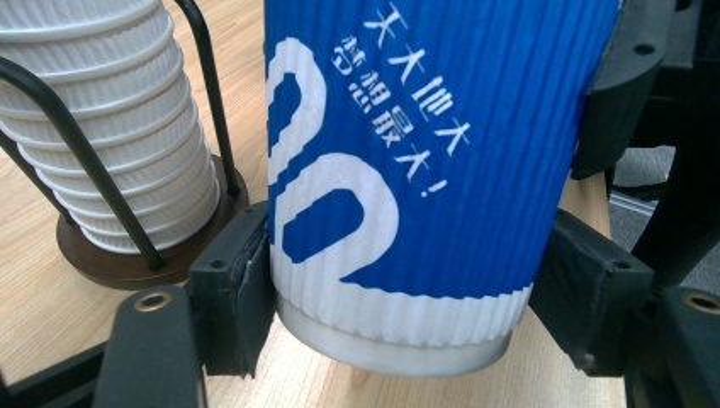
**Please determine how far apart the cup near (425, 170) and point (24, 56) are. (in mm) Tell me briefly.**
Straight line: 145 mm.

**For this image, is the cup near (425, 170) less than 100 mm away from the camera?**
Yes.

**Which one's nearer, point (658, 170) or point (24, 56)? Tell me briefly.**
Point (24, 56) is closer to the camera.

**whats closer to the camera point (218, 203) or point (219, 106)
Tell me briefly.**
The closer one is point (219, 106).

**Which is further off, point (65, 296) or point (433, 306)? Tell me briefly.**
Point (65, 296) is the more distant one.

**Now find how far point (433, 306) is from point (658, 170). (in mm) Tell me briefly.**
Straight line: 1523 mm.

